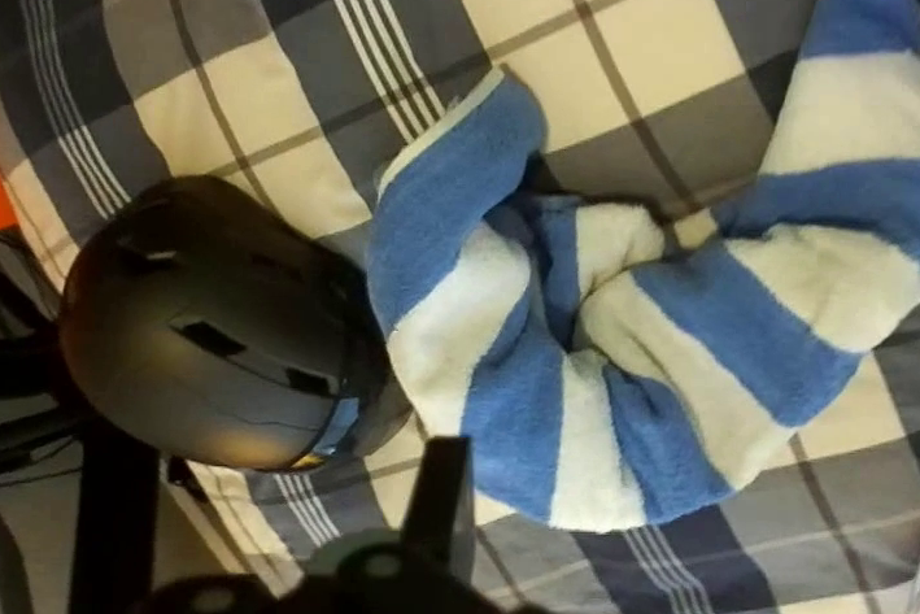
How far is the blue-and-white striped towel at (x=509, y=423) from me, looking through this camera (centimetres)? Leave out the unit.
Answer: 62.1
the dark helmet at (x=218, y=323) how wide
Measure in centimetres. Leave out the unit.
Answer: 29.0
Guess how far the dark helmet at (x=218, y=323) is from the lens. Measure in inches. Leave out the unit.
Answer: 28.9
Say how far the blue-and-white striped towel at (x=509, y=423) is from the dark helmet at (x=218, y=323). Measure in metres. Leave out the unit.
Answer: 0.265
